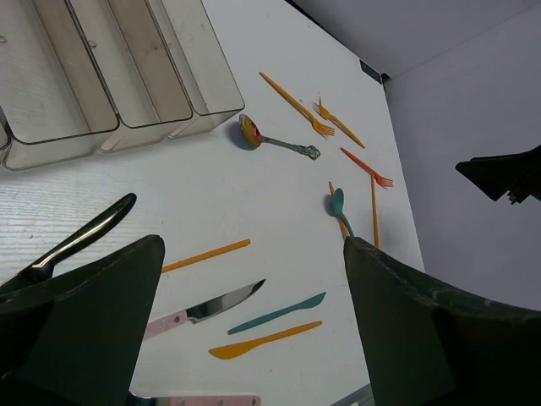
Q: How far in front of the end effector tip, along its axis, is the knife at (x=201, y=312)?
A: 5.3 cm
Q: Left or right of the gripper: the orange stick at (x=232, y=247)?
A: left
Q: In the photo, does the knife at (x=201, y=312) appear to the left of the hand? Return a boolean.
A: true
Q: Determine the axial distance between the fingertips and the orange stick at (x=232, y=247).
A: 13.2 cm
